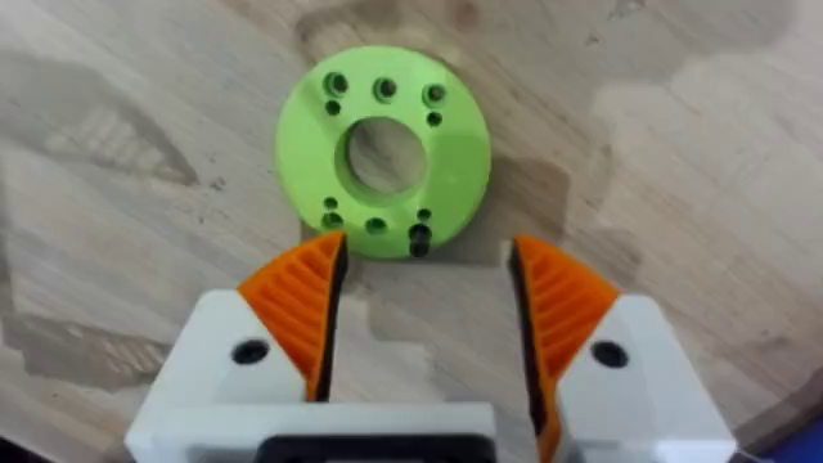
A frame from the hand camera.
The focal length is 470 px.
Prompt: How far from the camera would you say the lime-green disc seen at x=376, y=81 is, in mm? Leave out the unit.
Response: 182

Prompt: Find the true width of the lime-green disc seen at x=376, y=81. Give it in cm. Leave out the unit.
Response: 8.7

